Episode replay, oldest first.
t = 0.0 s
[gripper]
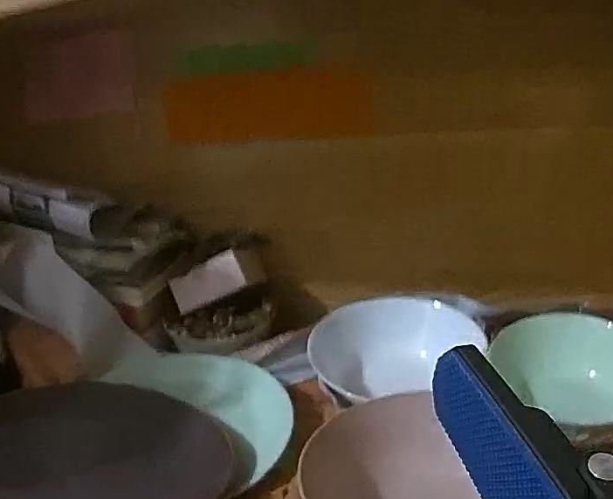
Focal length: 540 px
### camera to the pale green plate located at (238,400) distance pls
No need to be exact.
approximately 44 centimeters

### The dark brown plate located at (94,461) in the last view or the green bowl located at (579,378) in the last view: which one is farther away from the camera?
the green bowl

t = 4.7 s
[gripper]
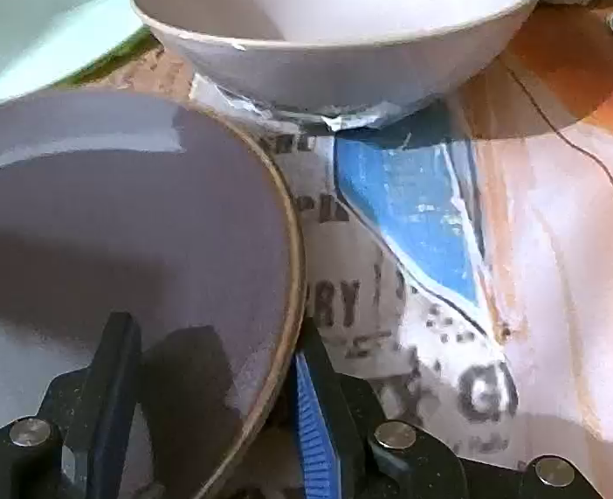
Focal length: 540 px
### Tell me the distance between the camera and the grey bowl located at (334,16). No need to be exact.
approximately 24 centimeters

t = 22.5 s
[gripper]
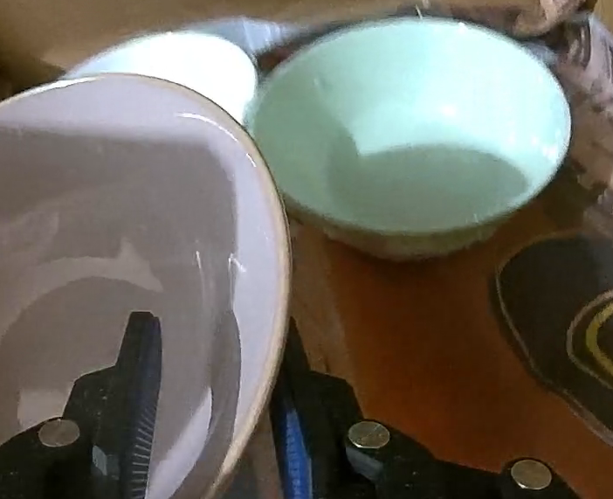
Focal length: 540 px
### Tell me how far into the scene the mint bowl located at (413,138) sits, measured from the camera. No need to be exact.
approximately 28 centimeters

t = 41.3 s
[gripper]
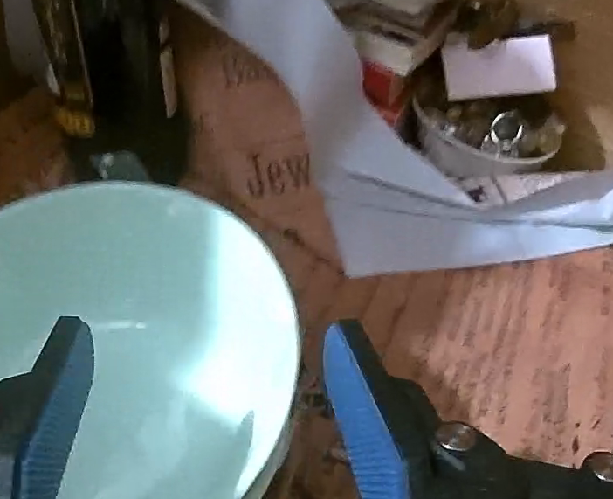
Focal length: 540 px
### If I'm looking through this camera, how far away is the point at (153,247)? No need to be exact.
approximately 19 centimeters

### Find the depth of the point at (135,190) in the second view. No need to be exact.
approximately 17 centimeters

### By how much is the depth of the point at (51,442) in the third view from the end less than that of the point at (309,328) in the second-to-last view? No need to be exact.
15 centimeters

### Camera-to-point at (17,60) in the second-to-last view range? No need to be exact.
approximately 35 centimeters

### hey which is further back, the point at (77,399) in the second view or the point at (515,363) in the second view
the point at (515,363) in the second view

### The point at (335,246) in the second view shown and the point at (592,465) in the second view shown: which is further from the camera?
the point at (335,246) in the second view shown

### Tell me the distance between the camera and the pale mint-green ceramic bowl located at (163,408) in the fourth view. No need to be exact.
approximately 18 centimeters

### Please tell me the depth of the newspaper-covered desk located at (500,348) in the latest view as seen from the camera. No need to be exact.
approximately 26 centimeters

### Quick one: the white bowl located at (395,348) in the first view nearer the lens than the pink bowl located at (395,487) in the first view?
no

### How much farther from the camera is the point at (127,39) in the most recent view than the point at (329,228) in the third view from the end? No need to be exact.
8 centimeters

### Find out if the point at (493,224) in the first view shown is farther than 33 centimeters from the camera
yes

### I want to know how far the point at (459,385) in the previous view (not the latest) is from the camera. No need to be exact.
approximately 19 centimeters

